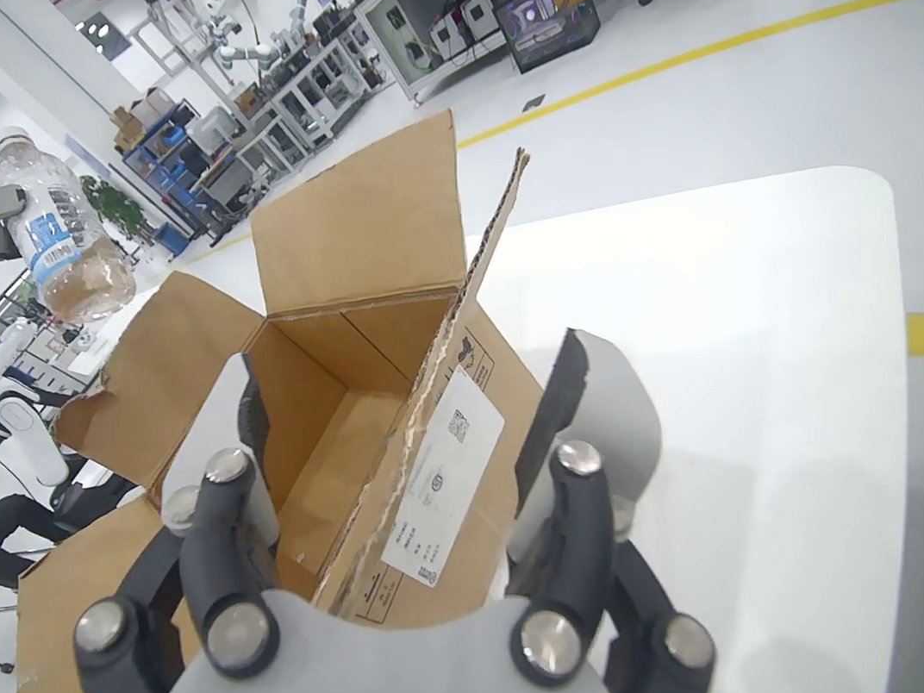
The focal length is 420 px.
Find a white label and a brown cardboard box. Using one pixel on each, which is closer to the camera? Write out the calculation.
White label: at (464, 430), depth ≈ 28.1 cm
Brown cardboard box: at (371, 320), depth ≈ 38.0 cm
Compare the depths: 28.1 < 38.0
Closer: white label
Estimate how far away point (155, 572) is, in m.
0.07
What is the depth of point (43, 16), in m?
4.18
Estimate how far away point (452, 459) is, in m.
0.27
